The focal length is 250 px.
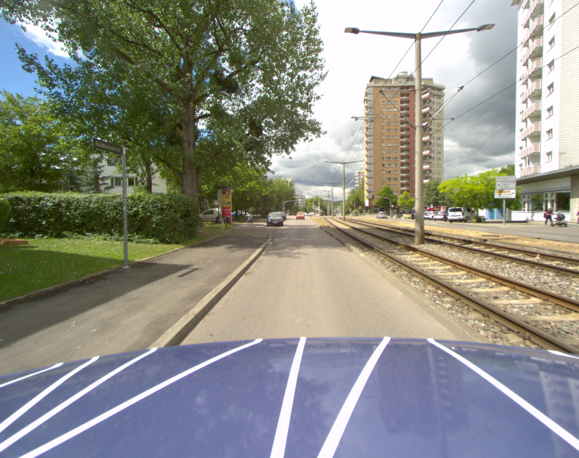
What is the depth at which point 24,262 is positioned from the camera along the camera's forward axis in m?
6.66

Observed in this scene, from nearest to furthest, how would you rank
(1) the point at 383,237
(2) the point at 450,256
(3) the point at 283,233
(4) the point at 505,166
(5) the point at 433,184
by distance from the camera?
(2) the point at 450,256 → (1) the point at 383,237 → (3) the point at 283,233 → (5) the point at 433,184 → (4) the point at 505,166

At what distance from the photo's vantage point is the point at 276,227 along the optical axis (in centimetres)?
2483

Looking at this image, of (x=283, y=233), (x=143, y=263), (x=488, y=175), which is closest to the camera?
(x=143, y=263)

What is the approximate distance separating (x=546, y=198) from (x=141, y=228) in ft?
120

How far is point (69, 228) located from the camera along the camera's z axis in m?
10.3

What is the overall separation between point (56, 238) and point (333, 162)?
3555 cm

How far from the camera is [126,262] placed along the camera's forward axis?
759cm

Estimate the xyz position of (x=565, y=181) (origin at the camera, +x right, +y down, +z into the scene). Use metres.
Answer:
(26.50, -4.50, 22.02)

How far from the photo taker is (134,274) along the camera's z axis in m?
6.36

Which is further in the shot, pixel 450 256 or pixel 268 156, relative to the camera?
pixel 268 156

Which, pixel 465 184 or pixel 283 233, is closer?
pixel 283 233

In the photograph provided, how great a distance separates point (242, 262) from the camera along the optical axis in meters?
7.95

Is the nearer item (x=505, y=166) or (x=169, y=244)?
(x=169, y=244)

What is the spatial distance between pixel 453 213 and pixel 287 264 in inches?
1214

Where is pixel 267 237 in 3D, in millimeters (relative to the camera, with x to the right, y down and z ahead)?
(-1255, 480, 15295)

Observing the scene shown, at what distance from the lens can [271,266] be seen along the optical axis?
25.4ft

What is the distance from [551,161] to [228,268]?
41.4m

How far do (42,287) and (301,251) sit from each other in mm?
7412

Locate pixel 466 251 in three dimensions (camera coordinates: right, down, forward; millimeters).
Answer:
(7036, 869, 9499)

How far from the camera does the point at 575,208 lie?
20.7 m

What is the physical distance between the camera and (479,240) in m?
12.4

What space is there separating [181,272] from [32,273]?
305cm
